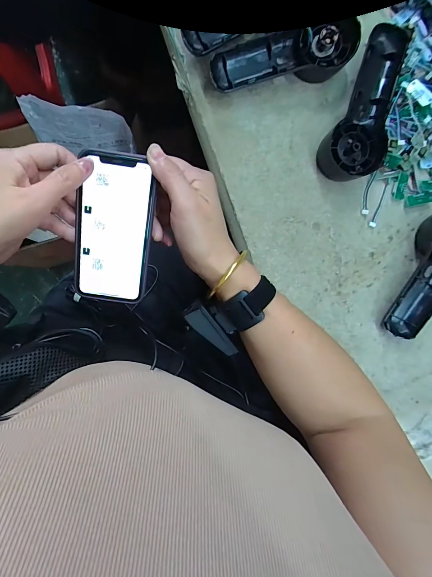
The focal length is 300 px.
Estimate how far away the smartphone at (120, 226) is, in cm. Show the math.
Opposite edges: (119, 152), (110, 301)
True size across the line of sight ≈ 15.4 cm
Apparent size = √((119 − 110)² + (301 − 152)²) = 149 px
Depth = focal length × true size / apparent size = 300 × 15.4 / 149 = 31.0 cm
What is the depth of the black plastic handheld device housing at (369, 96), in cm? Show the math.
Opposite edges: (406, 30), (336, 181)
True size across the line of sight ≈ 17.9 cm
Apparent size = √((406 − 336)² + (181 − 30)²) = 166 px
Depth = focal length × true size / apparent size = 300 × 17.9 / 166 = 32.3 cm
